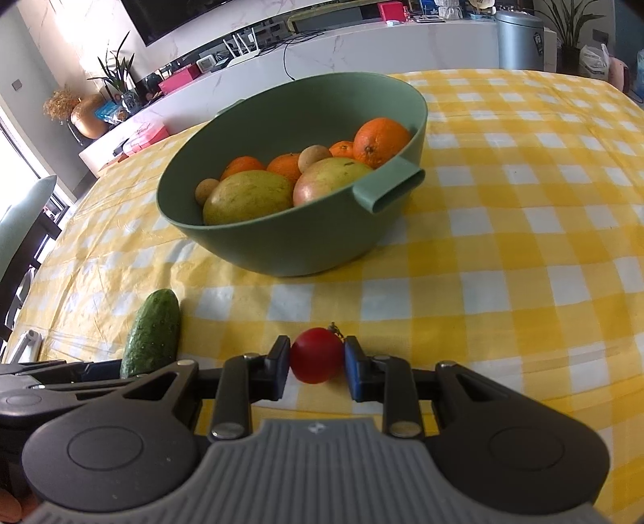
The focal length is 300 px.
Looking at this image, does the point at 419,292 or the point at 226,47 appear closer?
the point at 419,292

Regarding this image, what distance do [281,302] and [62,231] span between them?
599 mm

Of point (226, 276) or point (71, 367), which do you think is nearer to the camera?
point (71, 367)

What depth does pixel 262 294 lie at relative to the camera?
212mm

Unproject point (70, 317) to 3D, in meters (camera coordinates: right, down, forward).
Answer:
(-0.310, 0.058, 0.280)

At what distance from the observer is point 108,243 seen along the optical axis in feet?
1.13

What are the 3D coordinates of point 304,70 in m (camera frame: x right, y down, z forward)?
(-0.072, -1.072, 1.356)

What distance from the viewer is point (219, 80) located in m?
1.41

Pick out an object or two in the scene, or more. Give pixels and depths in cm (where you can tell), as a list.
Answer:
- grey bin (519,40)
- small red tomato (316,355): 12.6 cm
- green bowl (290,242): 15.0 cm

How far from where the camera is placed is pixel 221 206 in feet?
0.62

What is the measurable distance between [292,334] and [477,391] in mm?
129

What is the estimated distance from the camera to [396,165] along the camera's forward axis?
0.415 feet

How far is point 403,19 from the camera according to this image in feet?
3.73

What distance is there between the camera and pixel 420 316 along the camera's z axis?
168 millimetres

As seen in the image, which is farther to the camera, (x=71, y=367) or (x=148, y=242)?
(x=148, y=242)

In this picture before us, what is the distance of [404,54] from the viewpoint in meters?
1.21

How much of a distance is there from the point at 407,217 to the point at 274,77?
5.216 feet

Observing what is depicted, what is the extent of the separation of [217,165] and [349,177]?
0.479 feet
